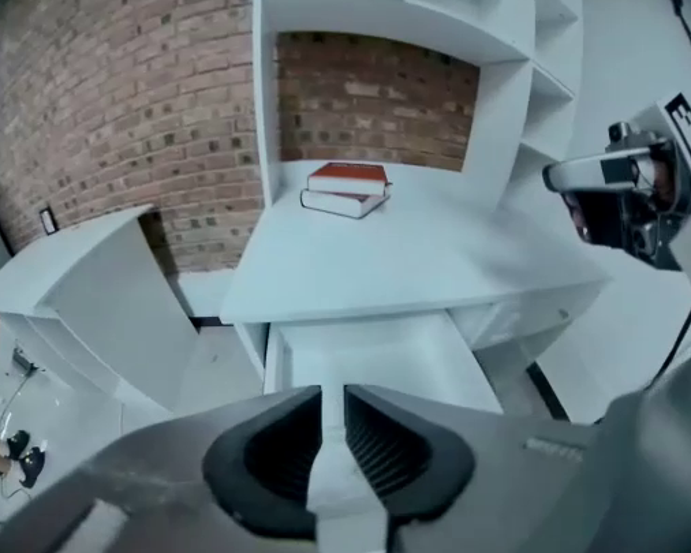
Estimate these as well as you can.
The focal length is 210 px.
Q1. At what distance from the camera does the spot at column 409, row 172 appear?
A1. about 0.697 m

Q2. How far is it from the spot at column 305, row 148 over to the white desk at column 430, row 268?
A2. about 0.619 m

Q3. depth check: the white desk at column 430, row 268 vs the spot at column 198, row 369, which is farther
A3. the spot at column 198, row 369

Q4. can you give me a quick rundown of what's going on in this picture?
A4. it's a wide, warped view of a room with a brick wall and a white desk that has shelves built above it. two books are stacked on the desktop and a drawer below is pulled open. a dark gripper is in the foreground, with another piece of equipment off to the right.

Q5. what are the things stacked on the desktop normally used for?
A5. reading

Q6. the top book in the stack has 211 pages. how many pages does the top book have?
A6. 211 pages

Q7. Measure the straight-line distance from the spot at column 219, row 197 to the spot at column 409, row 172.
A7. about 0.721 m

